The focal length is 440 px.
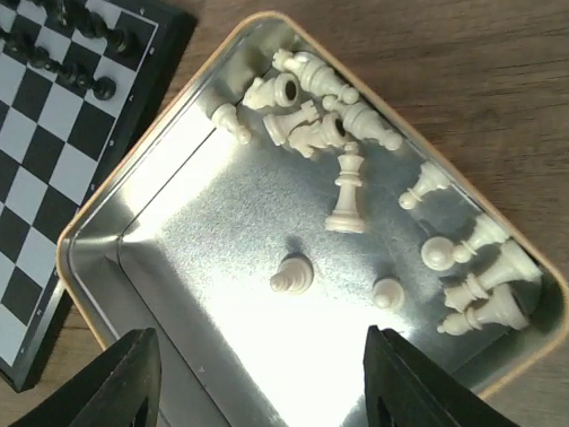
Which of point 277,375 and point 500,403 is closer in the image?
point 500,403

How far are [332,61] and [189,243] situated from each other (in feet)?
0.459

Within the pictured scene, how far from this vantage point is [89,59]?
28.0 centimetres

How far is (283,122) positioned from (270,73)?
34 mm

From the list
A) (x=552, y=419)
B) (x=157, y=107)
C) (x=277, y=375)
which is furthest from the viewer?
(x=157, y=107)

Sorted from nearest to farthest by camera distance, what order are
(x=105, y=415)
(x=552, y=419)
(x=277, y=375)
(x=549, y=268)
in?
(x=105, y=415) < (x=549, y=268) < (x=552, y=419) < (x=277, y=375)

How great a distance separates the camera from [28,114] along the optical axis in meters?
0.298

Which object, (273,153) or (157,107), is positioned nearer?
(273,153)

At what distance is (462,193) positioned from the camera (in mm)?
214

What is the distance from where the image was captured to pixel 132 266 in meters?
0.277

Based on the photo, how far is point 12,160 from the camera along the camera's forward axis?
30.3cm

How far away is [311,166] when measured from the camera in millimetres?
242

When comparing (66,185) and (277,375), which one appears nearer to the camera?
(277,375)

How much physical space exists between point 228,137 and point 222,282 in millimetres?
86

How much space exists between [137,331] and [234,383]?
18.4cm

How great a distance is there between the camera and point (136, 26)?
26.8 centimetres

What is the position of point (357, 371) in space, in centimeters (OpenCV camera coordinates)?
(3.7, 8.1, 23.2)

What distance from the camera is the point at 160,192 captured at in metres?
0.274

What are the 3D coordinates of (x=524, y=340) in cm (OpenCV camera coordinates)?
(9.3, 4.9, 17.9)

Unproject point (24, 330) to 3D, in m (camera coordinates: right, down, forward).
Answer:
(-0.182, 0.082, 0.297)

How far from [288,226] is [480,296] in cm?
10.0

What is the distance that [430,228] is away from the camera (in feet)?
0.724
